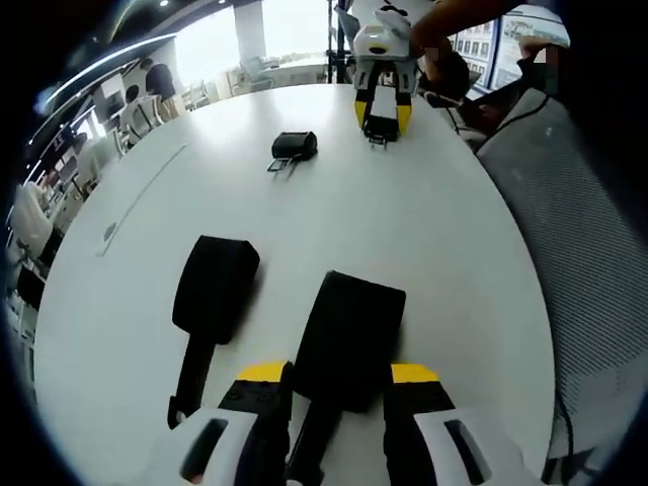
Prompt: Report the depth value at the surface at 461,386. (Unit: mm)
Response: ~108 mm.

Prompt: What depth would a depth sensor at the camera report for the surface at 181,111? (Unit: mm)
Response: ~2094 mm.

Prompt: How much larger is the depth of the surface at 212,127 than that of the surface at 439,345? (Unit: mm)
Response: ~239 mm.

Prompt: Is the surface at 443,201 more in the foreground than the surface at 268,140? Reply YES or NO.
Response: YES.

